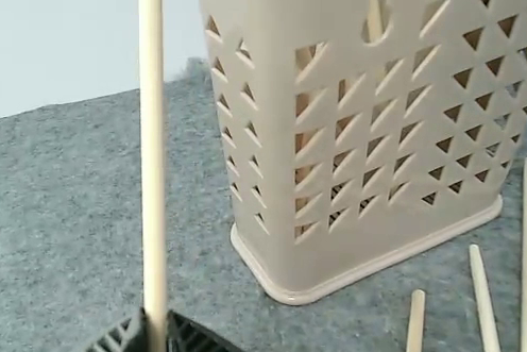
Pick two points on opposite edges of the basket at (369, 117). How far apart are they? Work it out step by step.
Physical span ~ 14.6 cm
Opposite edges: (222, 141), (522, 141)
Span in the image = 522 - 222 = 300 px
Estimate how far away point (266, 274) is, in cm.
24.8
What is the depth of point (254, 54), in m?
0.161
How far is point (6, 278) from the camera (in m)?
0.286
